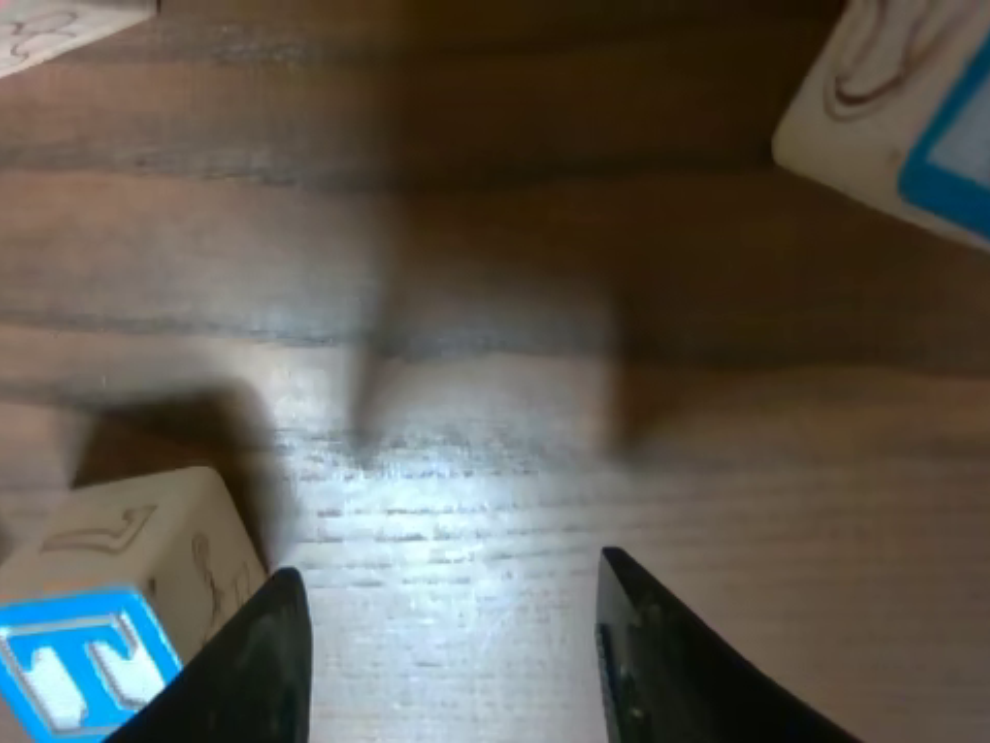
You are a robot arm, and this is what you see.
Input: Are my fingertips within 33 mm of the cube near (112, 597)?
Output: no
